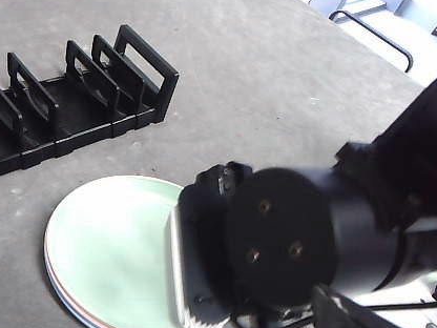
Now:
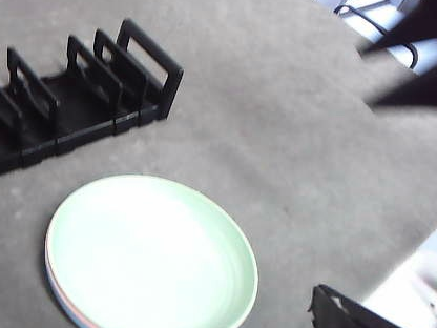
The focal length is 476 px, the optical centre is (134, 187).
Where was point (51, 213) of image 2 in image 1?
[50, 212]
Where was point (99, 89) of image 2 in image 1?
[97, 93]
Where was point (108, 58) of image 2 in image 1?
[106, 62]
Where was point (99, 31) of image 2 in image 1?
[97, 36]
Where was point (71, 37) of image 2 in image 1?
[70, 42]
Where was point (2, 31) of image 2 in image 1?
[3, 36]
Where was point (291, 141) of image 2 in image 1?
[285, 142]
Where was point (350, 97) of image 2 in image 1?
[343, 99]
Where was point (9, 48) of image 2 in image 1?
[10, 54]
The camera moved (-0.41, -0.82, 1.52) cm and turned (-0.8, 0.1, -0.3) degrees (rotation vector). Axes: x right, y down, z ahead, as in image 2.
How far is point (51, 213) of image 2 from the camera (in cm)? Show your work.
Same point in image 1: (50, 212)
Lens distortion: small
With the camera's turn undone = (50, 212) rotated by (0.8, -0.1, 0.3) degrees = (49, 205)
Parallax in y = 205 − 213 = -8 px, too small to triangulate
Depth by eye ≈ 50.3 cm
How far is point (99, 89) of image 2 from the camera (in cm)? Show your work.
Same point in image 1: (97, 93)
Lens distortion: small
With the camera's turn undone = (97, 93) rotated by (0.8, -0.1, 0.3) degrees = (97, 86)
Parallax in y = 86 − 89 = -3 px, too small to triangulate
Depth by eye ≈ 61.8 cm
